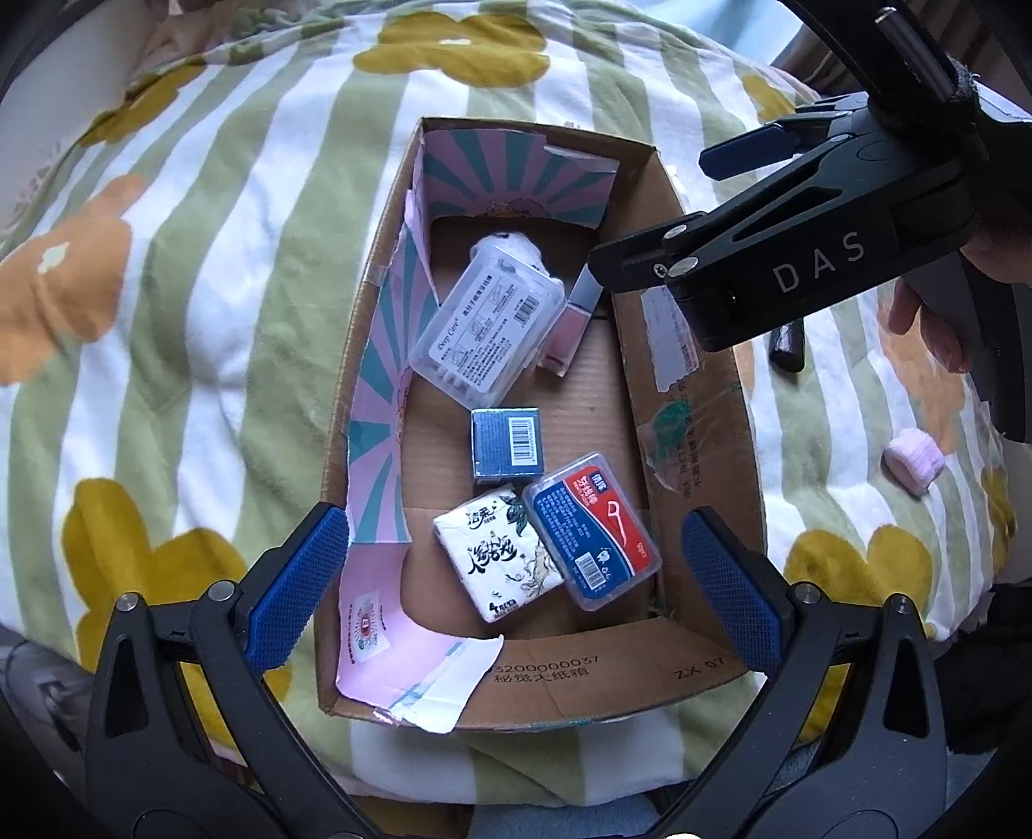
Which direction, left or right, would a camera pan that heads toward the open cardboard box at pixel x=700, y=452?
right
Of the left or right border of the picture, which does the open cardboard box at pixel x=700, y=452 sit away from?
left
